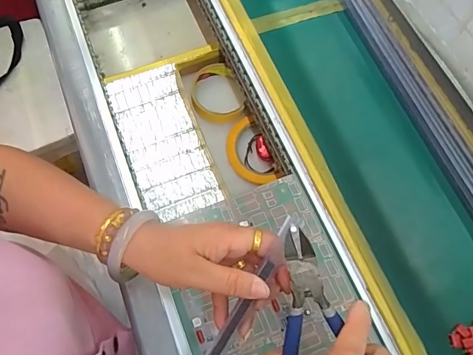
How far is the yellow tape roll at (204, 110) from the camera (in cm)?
57.5
